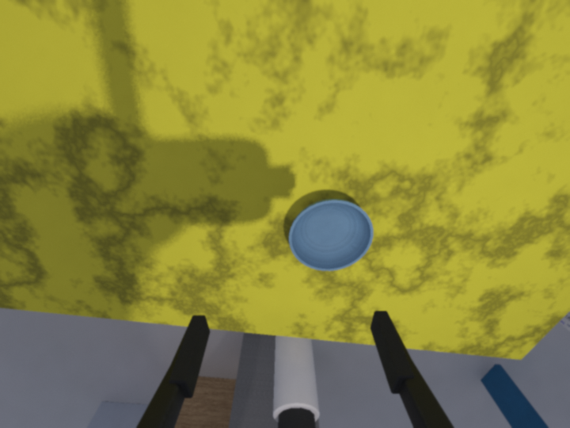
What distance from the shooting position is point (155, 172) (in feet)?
0.880

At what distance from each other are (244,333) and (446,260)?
1.722 meters

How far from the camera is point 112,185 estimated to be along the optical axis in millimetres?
275

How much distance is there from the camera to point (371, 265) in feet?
1.083

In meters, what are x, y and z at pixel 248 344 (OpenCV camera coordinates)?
(-0.253, 0.896, 1.702)

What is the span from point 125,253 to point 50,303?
16.3cm

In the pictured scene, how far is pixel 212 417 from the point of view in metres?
1.805

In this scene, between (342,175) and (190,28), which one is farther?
(342,175)

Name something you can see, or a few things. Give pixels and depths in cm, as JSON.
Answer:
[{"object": "bowl", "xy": [331, 235], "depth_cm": 30.2}]

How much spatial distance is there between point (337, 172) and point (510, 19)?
7.35 inches

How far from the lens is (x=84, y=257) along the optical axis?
12.66 inches

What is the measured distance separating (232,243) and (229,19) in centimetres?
22.7

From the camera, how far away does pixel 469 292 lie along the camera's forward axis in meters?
0.354

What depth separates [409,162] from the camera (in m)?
0.264

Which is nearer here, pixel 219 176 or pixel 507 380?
pixel 219 176

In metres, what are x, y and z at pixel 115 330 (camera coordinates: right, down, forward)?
(-1.205, 0.827, 1.765)

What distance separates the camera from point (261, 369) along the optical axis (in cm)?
156.8

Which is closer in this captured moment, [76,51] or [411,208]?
[76,51]
